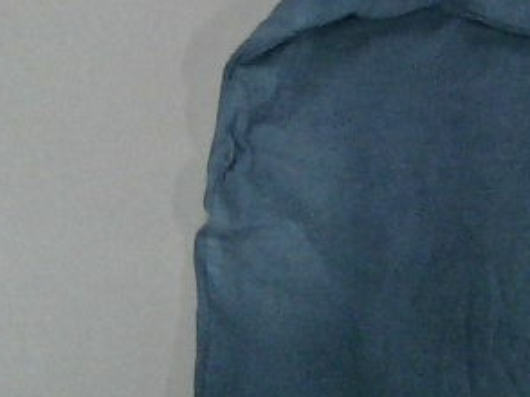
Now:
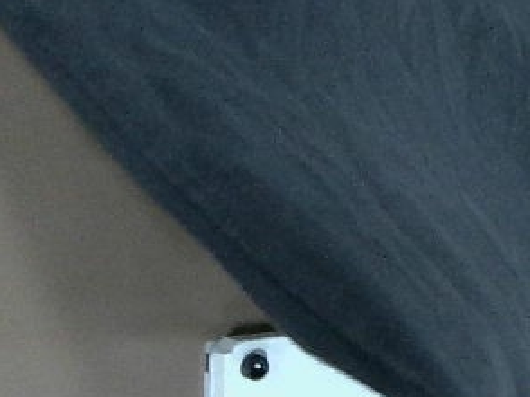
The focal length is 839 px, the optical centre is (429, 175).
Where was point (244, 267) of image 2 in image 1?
out of view
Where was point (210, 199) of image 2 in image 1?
out of view
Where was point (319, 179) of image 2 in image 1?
out of view
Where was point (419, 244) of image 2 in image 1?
out of view
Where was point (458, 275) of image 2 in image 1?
out of view
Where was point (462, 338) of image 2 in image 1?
out of view
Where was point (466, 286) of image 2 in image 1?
out of view
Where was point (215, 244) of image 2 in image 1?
out of view
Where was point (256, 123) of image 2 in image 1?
out of view
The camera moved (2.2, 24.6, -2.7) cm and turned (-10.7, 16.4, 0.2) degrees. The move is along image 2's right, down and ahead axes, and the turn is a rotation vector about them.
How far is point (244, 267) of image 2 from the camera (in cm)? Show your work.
Same point in image 1: out of view, so can't triangulate
Depth: about 19.8 cm
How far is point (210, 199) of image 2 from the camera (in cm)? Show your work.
Same point in image 1: out of view, so can't triangulate
Depth: about 20.8 cm
